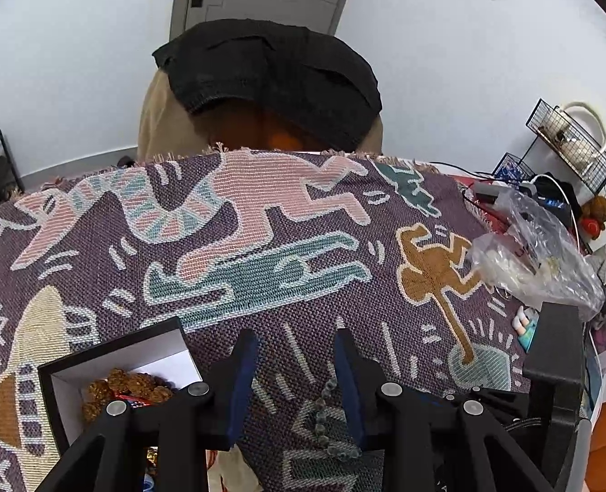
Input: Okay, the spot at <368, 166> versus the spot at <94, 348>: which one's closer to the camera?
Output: the spot at <94, 348>
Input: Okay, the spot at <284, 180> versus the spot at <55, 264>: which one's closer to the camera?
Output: the spot at <55, 264>
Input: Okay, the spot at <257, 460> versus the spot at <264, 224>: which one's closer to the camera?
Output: the spot at <257, 460>
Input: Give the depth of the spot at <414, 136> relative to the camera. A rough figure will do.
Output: roughly 1024 mm
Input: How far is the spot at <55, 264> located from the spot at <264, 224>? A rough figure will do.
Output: roughly 227 mm
